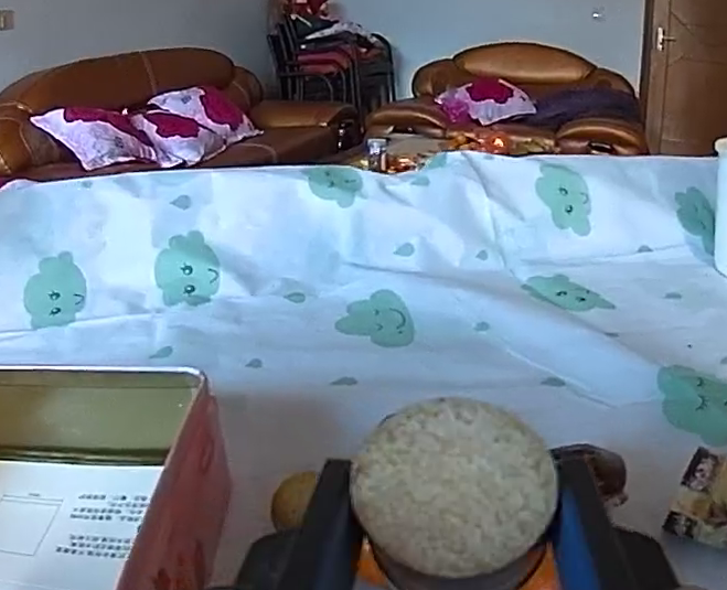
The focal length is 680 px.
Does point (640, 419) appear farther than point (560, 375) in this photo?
No

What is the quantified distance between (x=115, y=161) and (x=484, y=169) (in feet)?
7.051

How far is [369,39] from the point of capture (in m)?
4.254

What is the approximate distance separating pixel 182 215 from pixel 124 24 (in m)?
3.333

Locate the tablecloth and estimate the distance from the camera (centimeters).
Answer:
(429, 260), 46.5 centimeters

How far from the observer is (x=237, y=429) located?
288 mm

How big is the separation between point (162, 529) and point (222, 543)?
0.057 m

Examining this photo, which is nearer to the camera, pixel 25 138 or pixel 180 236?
pixel 180 236

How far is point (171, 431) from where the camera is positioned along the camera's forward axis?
26.1 centimetres

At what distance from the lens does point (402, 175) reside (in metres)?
0.492

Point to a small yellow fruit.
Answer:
(291, 500)

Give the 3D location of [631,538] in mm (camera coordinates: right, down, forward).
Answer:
(39, 36, 90)

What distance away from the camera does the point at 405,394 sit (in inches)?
12.47

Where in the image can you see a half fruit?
[453, 502]

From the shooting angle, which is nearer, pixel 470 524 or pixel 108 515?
pixel 470 524

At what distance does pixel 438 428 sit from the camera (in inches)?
4.46

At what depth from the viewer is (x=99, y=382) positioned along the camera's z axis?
25.1 cm

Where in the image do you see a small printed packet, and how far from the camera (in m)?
[716,500], 0.192 m

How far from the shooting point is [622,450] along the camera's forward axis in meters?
0.262

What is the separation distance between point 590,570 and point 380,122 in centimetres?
370.0

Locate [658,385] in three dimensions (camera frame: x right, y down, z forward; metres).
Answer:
(0.138, 0.043, 0.295)
